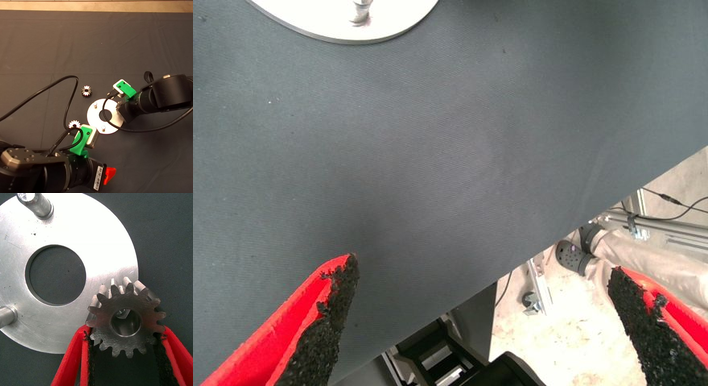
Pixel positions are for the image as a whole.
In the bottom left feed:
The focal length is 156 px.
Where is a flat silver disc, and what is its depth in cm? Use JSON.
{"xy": [17, 270], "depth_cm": 12.6}
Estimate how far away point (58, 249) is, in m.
0.129
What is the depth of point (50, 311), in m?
0.131
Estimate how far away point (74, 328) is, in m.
0.133
